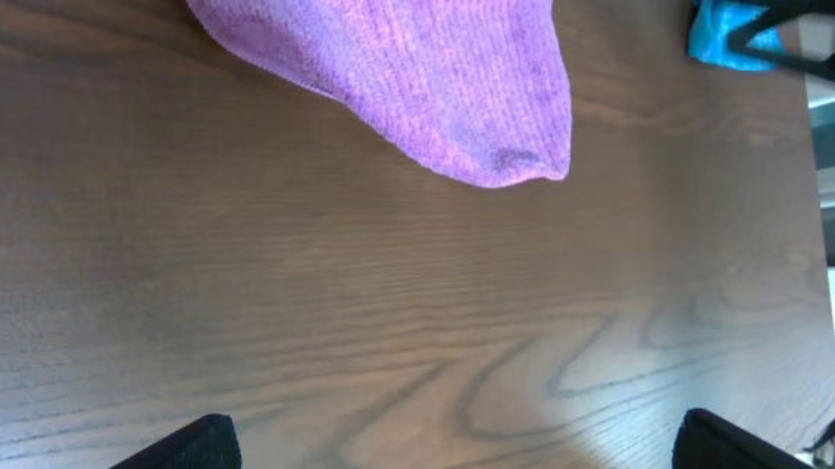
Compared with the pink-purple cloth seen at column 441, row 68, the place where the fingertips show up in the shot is lower.
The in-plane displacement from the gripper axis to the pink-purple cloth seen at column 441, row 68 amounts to 0.2 inches left and 1.9 inches up.
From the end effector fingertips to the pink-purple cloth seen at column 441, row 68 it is 11.7 inches.
